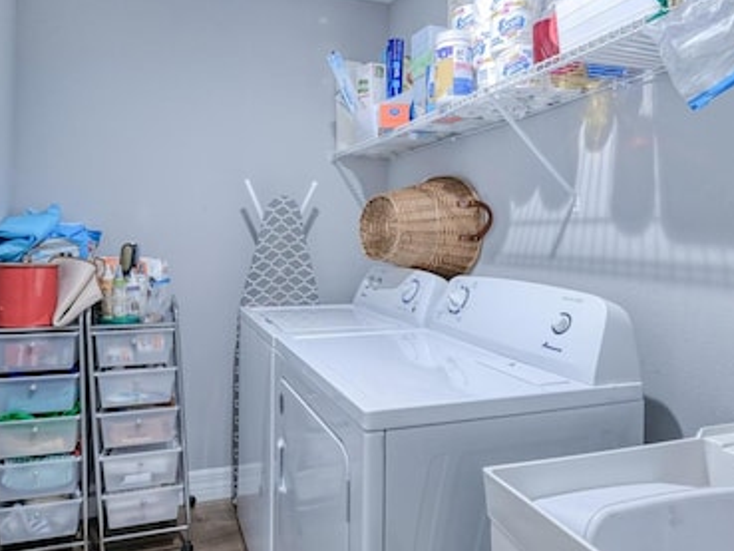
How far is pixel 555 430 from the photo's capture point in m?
1.22

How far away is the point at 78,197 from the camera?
2.39m

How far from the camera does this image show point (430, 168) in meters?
2.45

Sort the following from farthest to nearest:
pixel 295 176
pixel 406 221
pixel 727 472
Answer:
1. pixel 295 176
2. pixel 406 221
3. pixel 727 472

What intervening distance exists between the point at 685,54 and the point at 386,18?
231 cm

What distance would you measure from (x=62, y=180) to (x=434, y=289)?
5.93 feet

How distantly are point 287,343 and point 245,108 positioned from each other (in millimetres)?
1507

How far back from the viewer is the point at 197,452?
268 cm

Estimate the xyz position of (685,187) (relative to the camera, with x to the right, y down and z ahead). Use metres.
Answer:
(0.75, -0.21, 1.28)

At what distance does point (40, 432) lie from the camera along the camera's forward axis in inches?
80.0

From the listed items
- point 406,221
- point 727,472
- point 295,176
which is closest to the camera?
point 727,472

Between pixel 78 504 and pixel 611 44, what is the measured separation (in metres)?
2.41

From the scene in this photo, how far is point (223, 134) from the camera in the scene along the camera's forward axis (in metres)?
2.61

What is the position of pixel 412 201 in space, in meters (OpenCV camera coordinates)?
(0.18, -0.31, 2.14)

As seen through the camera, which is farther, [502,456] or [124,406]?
[124,406]

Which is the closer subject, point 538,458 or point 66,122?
point 538,458

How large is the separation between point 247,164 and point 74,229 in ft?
2.92

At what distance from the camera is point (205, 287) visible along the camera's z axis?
2631 millimetres

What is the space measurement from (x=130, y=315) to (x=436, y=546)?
5.50ft

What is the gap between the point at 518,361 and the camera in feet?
4.85

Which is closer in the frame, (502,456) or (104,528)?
(502,456)

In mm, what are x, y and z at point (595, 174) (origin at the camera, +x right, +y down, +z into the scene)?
(652, -298, 1531)

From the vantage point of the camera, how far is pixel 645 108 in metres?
1.37
